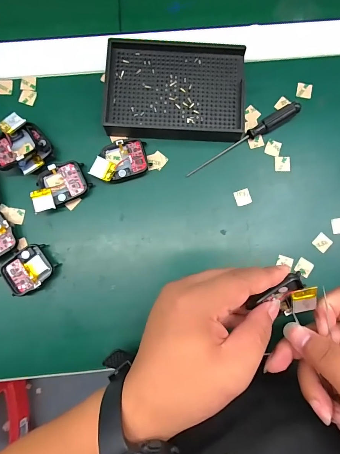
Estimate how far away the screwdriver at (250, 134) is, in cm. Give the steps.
Edge pixels: (186, 176), (301, 105)
Actual span across the line of sight ≈ 13.6 cm
Span in pixels = √((301 - 186)² + (176 - 105)²) = 135 px
Focal length ≈ 290 px
Depth = focal length · actual span / span in pixels = 290 · 13.6 / 135 = 29.2 cm
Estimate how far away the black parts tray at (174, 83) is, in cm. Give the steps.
Edge pixels: (104, 89), (244, 89)
Actual span across the line of sight ≈ 14.1 cm
Span in pixels = 244 - 104 = 140 px
Depth = focal length · actual span / span in pixels = 290 · 14.1 / 140 = 29.2 cm
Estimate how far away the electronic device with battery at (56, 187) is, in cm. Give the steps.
Edge pixels: (30, 196), (84, 174)
Actual span across the line of sight ≈ 5.7 cm
Span in pixels = √((84 - 30)² + (196 - 174)²) = 58 px
Depth = focal length · actual span / span in pixels = 290 · 5.7 / 58 = 28.5 cm
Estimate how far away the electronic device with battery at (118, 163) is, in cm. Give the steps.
Edge pixels: (88, 172), (146, 156)
Actual span across the line of sight ≈ 6.0 cm
Span in pixels = √((146 - 88)² + (172 - 156)²) = 60 px
Depth = focal length · actual span / span in pixels = 290 · 6.0 / 60 = 29.0 cm
